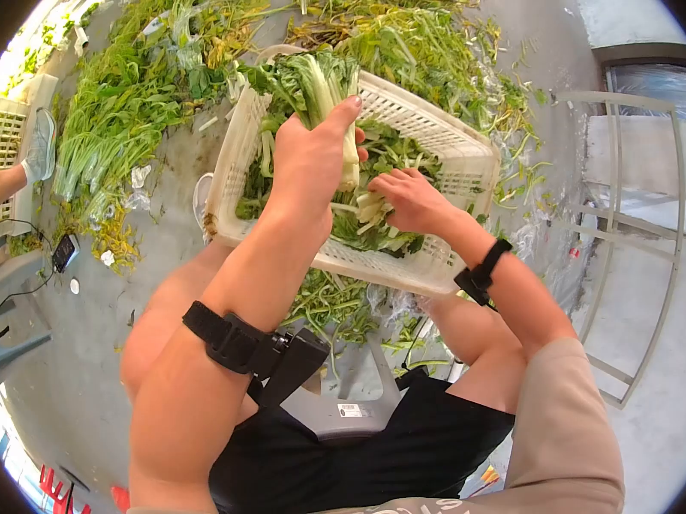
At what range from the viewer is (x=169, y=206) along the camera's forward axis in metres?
0.620

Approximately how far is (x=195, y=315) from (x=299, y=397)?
353mm

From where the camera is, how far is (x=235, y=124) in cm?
36.0

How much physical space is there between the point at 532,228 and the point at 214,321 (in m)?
1.214

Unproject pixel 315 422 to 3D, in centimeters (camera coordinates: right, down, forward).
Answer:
(-5.0, 29.2, 39.6)

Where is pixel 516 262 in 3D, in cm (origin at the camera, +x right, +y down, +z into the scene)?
(24.4, 0.7, 31.3)

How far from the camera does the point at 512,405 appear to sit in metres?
0.294

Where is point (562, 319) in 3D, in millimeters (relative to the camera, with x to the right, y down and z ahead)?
(287, 83, 249)

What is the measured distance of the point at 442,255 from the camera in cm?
62.2

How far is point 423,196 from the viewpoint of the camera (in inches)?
15.85

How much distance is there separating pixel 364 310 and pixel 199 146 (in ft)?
2.322

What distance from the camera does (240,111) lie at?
0.354 m

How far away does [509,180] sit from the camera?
2.870 feet

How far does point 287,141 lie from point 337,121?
4.3 centimetres

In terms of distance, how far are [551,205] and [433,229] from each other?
1.063 m

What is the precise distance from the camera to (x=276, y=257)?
171 millimetres

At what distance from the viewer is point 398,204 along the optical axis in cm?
42.0
